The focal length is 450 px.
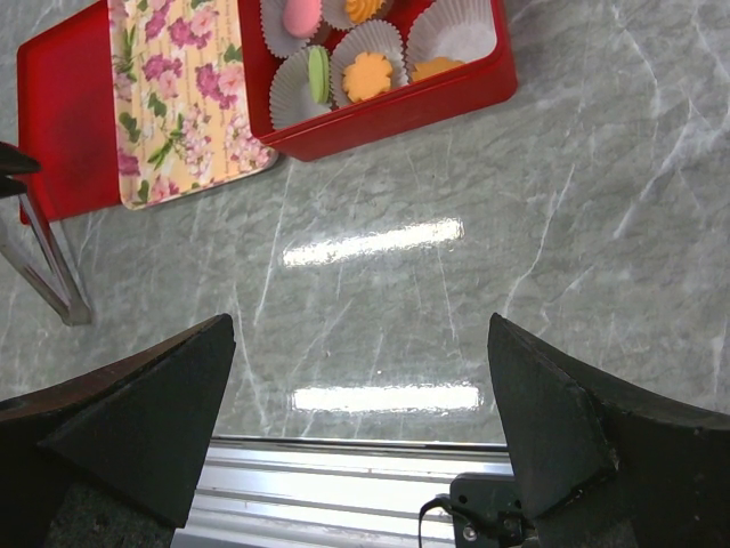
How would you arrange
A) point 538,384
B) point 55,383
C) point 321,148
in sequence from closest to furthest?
point 538,384 → point 321,148 → point 55,383

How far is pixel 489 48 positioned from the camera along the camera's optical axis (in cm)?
33.4

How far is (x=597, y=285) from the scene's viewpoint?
30.3cm

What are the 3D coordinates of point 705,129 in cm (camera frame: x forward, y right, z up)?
(28.0, 20.9, 9.0)

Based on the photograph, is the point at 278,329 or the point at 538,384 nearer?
the point at 538,384

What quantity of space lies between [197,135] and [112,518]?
17.34 inches

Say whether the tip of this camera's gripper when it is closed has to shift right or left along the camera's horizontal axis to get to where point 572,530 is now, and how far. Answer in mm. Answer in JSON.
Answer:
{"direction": "right", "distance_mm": 43}

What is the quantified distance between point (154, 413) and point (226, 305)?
0.357m

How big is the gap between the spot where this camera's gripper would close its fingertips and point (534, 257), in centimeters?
21.1

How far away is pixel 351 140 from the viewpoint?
371mm

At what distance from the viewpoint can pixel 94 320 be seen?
1.735 feet

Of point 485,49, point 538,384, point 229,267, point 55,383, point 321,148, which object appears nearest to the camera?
point 538,384

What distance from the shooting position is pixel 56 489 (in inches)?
2.70

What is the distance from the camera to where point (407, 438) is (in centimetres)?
35.6

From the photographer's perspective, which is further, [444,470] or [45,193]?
[45,193]

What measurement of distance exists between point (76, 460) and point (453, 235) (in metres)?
0.300

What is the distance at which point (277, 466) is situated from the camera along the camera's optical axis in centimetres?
40.8

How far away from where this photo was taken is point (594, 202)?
305 mm

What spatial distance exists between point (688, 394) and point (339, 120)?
29.8 centimetres

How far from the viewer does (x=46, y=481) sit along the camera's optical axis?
67 millimetres

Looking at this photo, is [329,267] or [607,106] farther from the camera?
[329,267]

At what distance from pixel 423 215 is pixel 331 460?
223 mm

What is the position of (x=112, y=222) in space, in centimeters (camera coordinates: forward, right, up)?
(52.0, -30.7, 5.8)

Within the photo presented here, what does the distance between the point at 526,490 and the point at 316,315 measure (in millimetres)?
300

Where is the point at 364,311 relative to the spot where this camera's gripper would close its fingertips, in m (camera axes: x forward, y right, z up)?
(0.227, -0.003, -0.015)

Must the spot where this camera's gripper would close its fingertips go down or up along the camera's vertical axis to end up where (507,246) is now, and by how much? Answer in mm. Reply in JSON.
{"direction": "up", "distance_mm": 37}

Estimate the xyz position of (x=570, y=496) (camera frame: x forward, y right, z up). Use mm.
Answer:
(84, 37, -42)
